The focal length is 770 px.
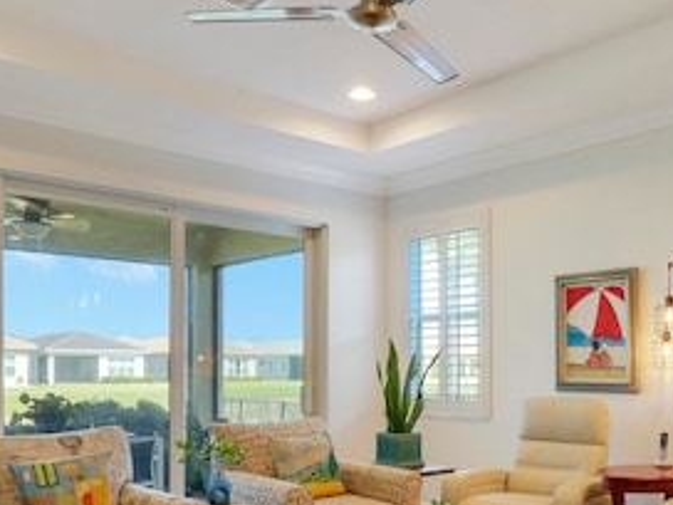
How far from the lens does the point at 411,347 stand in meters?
5.94

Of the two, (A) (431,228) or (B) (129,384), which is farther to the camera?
(A) (431,228)

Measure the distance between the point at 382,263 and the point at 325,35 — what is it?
2487 mm

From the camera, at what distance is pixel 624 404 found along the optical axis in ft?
14.5

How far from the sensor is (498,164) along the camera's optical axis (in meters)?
5.40

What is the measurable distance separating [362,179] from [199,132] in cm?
146

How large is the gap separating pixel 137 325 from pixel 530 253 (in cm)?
262

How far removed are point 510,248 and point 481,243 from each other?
26 cm

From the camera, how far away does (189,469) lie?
5.02 meters

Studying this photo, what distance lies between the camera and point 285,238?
5.93 metres

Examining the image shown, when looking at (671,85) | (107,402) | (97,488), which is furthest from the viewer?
(107,402)

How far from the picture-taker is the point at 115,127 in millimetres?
4965

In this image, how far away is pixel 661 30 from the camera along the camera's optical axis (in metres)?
3.78

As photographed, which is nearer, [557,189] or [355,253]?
[557,189]

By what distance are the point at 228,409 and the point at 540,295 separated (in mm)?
2309

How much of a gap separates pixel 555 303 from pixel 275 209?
2.11 metres

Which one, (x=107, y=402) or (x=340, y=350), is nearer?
(x=107, y=402)

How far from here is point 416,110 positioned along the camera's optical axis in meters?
5.16

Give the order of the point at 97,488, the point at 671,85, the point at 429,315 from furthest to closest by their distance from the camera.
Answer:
the point at 429,315 > the point at 671,85 > the point at 97,488

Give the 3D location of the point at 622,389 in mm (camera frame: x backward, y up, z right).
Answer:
(-4424, -831, 1742)

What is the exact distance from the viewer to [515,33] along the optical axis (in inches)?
159

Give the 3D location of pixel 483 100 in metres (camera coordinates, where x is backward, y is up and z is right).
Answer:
(-4.70, 0.89, 0.90)

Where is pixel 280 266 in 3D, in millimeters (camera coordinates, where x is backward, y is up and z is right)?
(-5894, -126, -392)
